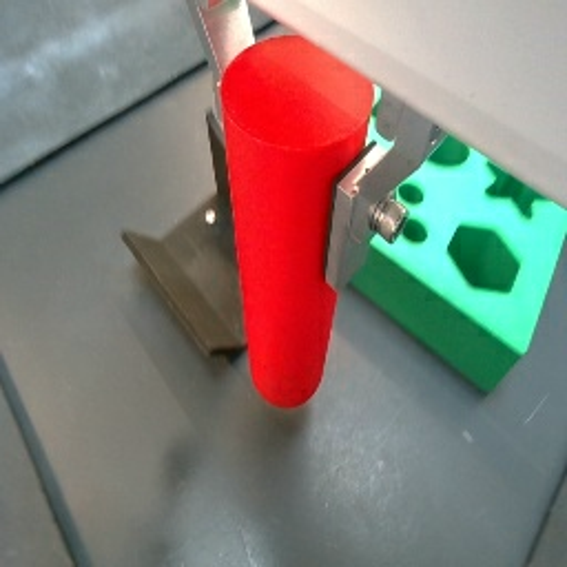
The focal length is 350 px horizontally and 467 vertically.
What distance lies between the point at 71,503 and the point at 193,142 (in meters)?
0.291

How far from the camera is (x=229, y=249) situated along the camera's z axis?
0.318 meters

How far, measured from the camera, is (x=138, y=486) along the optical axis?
0.235 m

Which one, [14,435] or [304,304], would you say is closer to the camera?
[304,304]

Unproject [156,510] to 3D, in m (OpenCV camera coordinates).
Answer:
(-0.080, 0.113, 0.228)

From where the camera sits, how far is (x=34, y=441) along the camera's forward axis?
0.815 ft

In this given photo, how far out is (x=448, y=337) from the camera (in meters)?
0.258

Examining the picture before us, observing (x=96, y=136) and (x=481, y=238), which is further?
(x=96, y=136)

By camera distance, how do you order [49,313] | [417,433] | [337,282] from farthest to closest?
[49,313]
[417,433]
[337,282]

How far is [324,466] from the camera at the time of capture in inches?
9.41

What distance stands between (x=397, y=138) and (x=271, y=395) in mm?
147

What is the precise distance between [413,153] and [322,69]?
0.043 m

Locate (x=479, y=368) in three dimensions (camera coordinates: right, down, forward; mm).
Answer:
(149, 47, 253)

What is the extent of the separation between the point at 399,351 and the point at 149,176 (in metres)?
0.286

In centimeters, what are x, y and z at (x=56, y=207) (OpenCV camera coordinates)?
(-22.8, -5.9, 35.5)

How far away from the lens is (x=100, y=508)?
229 mm

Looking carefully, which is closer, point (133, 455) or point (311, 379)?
point (311, 379)

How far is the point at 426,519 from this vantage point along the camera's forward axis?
0.733 feet

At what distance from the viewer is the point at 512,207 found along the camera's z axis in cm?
27.9

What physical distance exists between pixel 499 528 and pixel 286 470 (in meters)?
0.139

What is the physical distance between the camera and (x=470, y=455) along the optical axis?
240 mm

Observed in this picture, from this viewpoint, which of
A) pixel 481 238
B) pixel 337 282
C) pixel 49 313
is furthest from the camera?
pixel 49 313

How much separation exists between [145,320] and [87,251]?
0.090m
